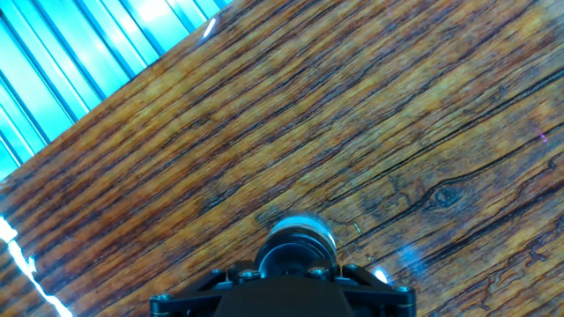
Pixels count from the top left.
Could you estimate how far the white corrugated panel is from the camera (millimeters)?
433 millimetres
